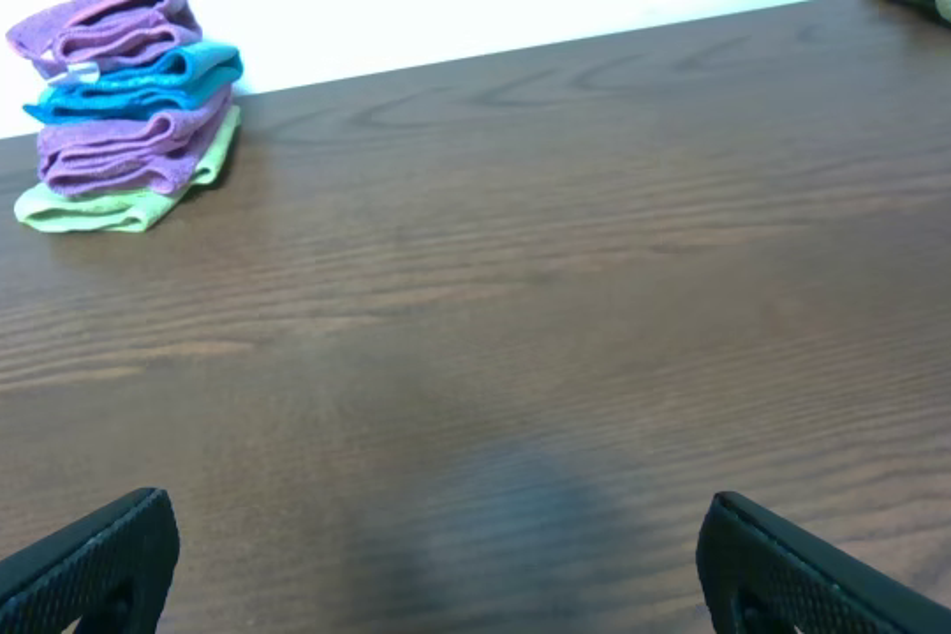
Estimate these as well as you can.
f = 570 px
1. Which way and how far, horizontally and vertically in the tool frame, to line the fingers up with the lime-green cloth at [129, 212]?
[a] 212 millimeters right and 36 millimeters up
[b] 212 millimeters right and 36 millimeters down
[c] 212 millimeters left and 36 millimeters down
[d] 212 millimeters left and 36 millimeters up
[c] 212 millimeters left and 36 millimeters down
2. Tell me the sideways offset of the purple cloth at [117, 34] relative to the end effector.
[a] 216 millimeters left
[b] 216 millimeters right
[a] 216 millimeters left
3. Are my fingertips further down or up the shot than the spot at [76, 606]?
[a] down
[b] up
[b] up
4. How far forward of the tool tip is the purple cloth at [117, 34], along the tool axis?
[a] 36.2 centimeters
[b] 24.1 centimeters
[a] 36.2 centimeters
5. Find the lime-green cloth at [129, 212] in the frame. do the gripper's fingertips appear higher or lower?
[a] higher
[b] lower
[b] lower
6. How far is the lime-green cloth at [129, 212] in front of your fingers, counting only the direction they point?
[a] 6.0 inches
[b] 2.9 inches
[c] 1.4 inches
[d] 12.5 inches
[d] 12.5 inches
